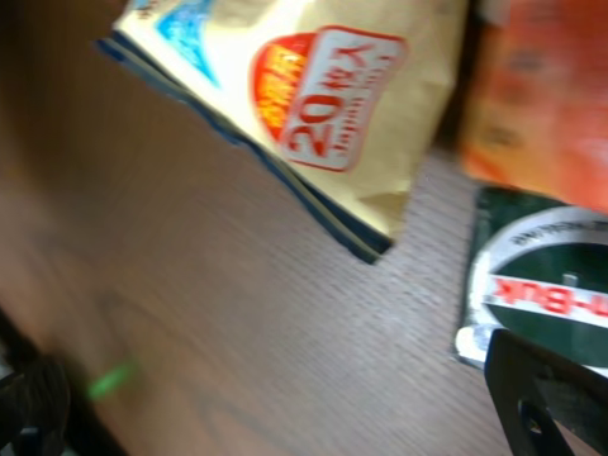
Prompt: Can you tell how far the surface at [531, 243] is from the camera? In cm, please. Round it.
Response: Depth: 12 cm.

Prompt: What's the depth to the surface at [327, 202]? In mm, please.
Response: Roughly 119 mm.

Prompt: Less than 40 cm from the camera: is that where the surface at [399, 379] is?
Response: Yes

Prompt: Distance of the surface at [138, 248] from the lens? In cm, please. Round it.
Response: Around 26 cm.

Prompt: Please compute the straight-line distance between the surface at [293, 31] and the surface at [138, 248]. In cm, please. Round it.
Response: Around 22 cm.

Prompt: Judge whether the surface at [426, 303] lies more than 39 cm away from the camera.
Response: No

